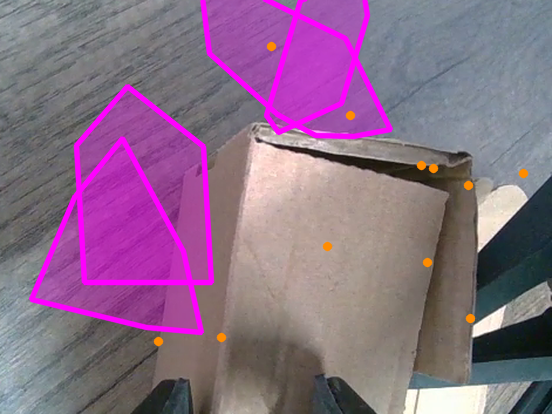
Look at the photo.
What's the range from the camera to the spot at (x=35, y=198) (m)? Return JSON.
{"answer_m": 0.147}
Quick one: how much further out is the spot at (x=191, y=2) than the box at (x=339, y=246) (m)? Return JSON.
{"answer_m": 0.080}
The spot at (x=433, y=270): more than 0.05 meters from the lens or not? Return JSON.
{"answer": true}
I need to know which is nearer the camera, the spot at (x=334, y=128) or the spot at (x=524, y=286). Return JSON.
{"answer": "spot at (x=524, y=286)"}
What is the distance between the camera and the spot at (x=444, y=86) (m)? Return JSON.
{"answer_m": 0.242}
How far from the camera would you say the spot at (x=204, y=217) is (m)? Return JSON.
{"answer_m": 0.113}
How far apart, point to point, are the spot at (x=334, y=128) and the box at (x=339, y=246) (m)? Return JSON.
{"answer_m": 0.122}
